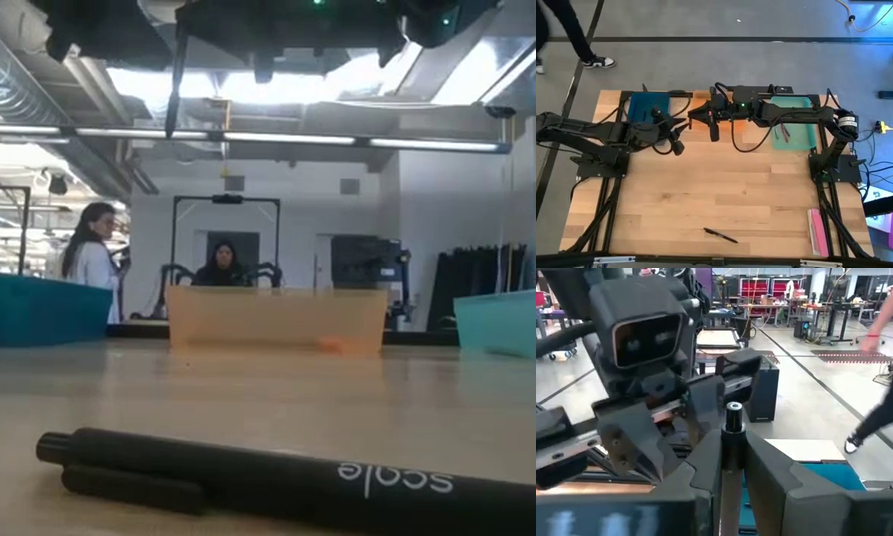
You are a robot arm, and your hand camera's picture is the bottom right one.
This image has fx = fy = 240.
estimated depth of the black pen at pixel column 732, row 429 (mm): 98
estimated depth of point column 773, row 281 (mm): 5101
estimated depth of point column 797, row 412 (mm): 2669
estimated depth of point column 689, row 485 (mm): 61
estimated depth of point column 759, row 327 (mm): 5947
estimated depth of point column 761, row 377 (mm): 2219
